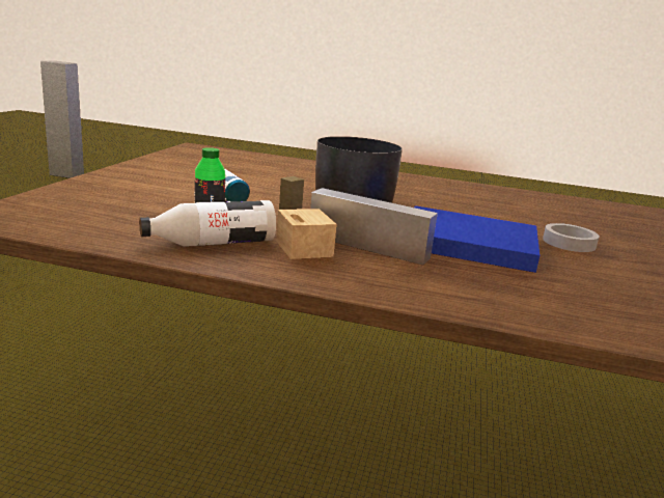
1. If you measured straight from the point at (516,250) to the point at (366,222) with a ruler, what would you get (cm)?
24.7
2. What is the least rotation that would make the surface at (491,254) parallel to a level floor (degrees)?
90
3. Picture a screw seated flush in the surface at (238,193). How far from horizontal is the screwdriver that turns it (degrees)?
0
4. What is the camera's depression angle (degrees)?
20
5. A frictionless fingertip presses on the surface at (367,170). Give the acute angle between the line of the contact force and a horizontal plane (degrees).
1
